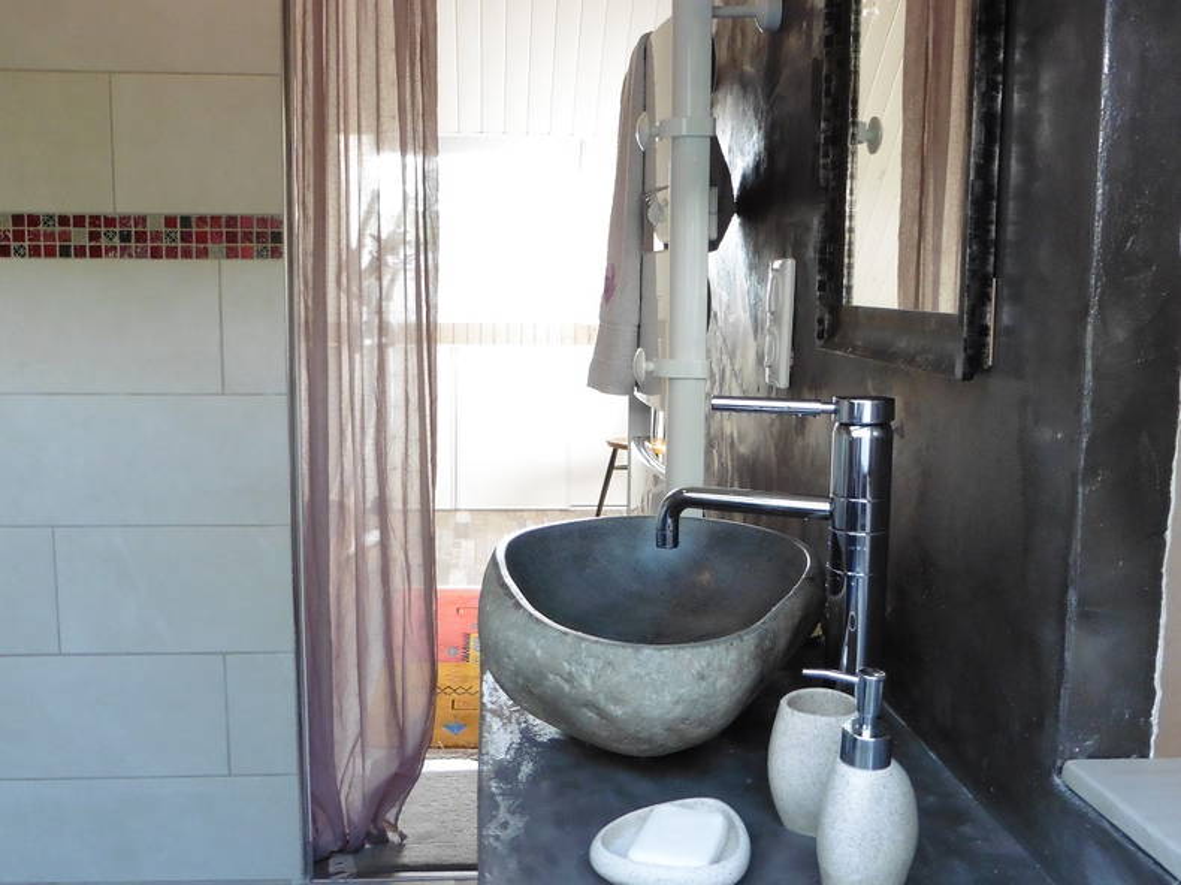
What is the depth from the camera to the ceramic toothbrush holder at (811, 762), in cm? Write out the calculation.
Edge pixels: (830, 689), (786, 829)
Physical size across the line of sight ~ 11.1 cm
Apparent size = sqrt((830 - 786)**2 + (829 - 689)**2) = 147 px
Focal length ~ 1090 px
Depth = focal length * physical size / apparent size = 1090 * 11.1 / 147 = 82.3 cm
